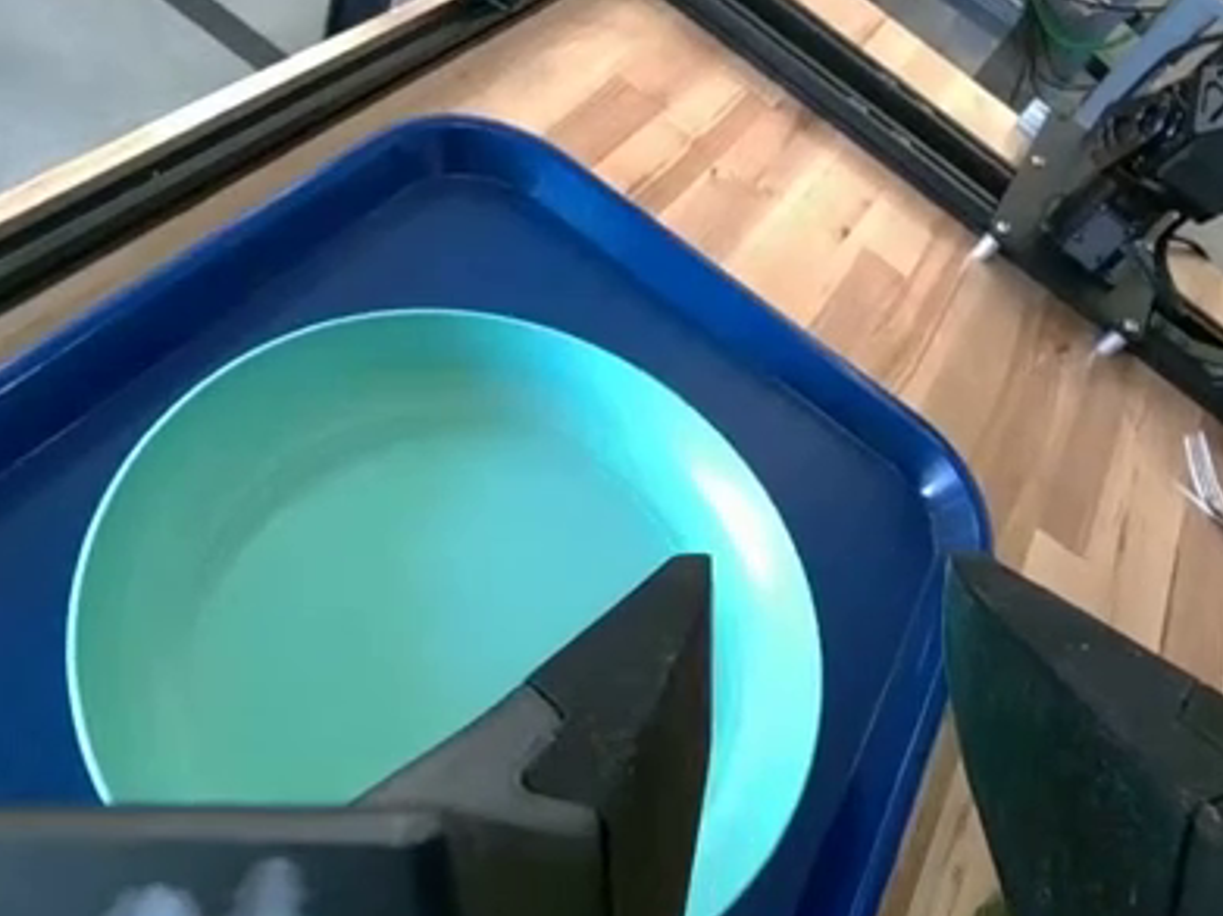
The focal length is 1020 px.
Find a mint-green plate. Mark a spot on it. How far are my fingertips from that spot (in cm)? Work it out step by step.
Where the fingertips would meet: pixel (842, 605), depth ≈ 11.0 cm
Mint-green plate: pixel (398, 501), depth ≈ 38.6 cm
Forward = object depth - fingertip depth = 38.6 - 11.0 = 27.6 cm
Right of the fingertips ≈ -14.3 cm
Down from the fingertips ≈ 0.9 cm
Total distance = √(forward² + right² + down²) = √(27.6² + (-14.3)² + 0.9²) = 31.1 cm
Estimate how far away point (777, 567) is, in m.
0.418
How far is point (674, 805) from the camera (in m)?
0.080
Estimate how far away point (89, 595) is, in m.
0.297
